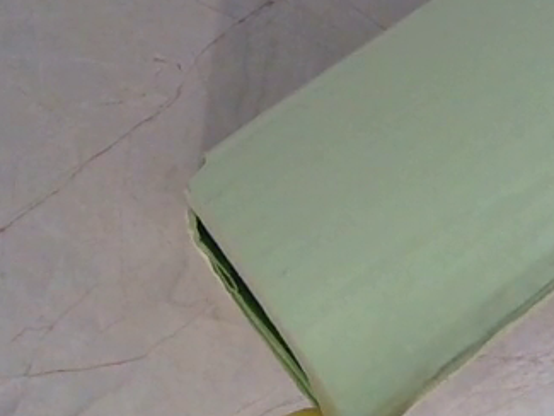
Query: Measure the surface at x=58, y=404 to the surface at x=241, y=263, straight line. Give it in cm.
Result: 12.9 centimetres
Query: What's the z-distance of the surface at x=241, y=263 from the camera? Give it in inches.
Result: 3.2 inches
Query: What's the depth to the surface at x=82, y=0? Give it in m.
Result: 0.185 metres
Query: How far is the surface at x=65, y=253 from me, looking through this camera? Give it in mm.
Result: 186 millimetres
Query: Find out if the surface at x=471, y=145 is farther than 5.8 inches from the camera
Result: No
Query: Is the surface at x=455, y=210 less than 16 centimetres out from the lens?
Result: Yes
